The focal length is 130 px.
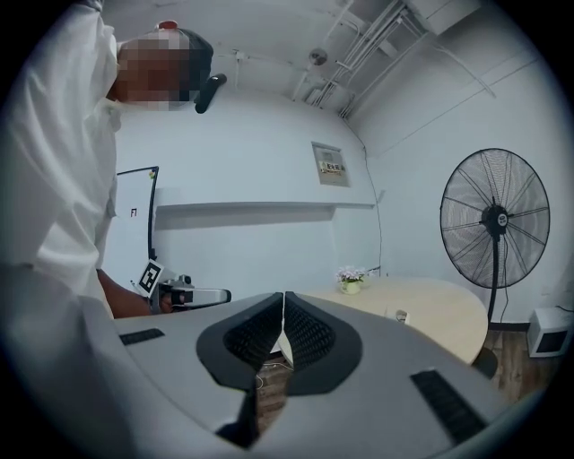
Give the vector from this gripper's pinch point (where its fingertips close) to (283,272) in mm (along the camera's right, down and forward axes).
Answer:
(-33, 348, 1098)

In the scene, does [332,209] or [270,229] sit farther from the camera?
[332,209]

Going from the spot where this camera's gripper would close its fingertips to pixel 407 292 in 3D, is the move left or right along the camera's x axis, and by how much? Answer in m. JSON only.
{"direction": "right", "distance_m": 0.695}

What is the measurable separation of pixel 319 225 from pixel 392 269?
1.14 meters

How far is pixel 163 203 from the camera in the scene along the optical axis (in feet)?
2.59

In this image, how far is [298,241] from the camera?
1.30 meters

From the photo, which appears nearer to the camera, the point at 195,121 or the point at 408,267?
the point at 195,121

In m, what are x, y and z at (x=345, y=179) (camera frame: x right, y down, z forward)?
(0.686, -0.580, 1.497)

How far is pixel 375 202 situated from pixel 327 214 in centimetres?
75.2

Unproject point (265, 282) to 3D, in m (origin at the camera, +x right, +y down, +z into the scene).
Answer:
(-0.203, 0.478, 1.129)

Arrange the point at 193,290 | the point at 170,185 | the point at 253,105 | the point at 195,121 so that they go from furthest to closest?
the point at 253,105
the point at 195,121
the point at 170,185
the point at 193,290

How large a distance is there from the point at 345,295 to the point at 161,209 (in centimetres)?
146.7

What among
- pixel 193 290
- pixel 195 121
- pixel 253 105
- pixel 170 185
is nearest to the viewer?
pixel 193 290

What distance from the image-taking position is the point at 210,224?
1.04 metres

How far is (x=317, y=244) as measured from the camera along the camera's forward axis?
1368mm

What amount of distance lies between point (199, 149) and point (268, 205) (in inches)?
31.35

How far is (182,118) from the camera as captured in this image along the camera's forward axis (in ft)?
2.98

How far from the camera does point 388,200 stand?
1469 millimetres

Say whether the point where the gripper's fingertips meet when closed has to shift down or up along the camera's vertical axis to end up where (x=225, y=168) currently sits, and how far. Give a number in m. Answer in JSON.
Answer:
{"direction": "up", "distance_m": 0.543}

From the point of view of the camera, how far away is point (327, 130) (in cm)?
152.8

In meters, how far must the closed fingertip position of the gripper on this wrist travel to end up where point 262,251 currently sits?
1.09

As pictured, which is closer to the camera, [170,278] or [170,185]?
[170,278]

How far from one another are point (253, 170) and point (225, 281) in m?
0.96

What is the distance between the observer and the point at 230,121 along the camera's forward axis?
3.558ft

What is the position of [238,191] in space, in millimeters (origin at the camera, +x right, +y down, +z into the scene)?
(-398, -293, 1021)

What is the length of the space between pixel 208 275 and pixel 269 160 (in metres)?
1.13

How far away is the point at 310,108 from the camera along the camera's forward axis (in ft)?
4.95
